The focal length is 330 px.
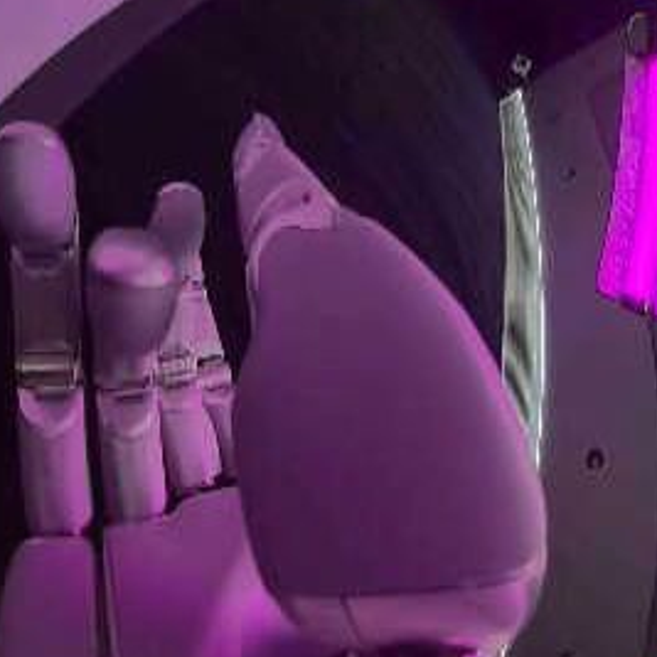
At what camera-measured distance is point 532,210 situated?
2.048 m

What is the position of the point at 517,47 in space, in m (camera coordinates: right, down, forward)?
(1.686, -1.811, 2.183)

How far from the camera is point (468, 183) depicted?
178.3cm

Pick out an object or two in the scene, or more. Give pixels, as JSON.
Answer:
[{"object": "palm", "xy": [220, 513]}]

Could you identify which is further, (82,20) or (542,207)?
(542,207)

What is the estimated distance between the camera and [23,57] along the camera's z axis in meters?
0.126

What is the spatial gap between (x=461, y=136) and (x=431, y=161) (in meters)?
0.516

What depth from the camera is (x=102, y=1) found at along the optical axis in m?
0.167

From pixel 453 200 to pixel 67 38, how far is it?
5.654 feet

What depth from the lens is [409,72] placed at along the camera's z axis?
1.443 metres

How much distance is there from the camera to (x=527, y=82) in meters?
2.338

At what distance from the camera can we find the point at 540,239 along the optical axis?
76.38 inches

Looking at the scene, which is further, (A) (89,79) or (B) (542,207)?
(B) (542,207)

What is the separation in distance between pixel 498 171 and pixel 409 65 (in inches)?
46.37

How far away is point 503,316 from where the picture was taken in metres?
2.028

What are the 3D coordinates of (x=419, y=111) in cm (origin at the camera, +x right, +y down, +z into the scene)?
(46.8, -82.5, 145.6)

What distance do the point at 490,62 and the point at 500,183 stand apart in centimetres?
101.0
